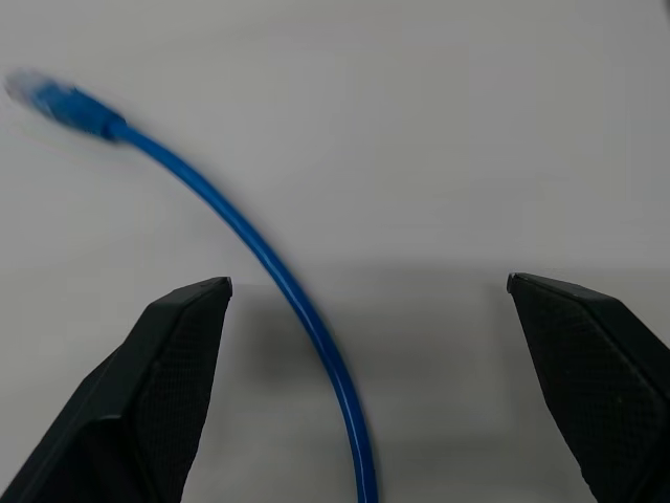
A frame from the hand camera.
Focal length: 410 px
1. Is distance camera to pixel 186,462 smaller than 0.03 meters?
no
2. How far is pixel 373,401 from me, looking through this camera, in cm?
Somewhere near 10.5 centimeters.
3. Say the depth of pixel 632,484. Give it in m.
Around 0.060 meters.
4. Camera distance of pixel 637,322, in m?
0.069 meters or so.
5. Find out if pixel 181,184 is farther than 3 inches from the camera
yes
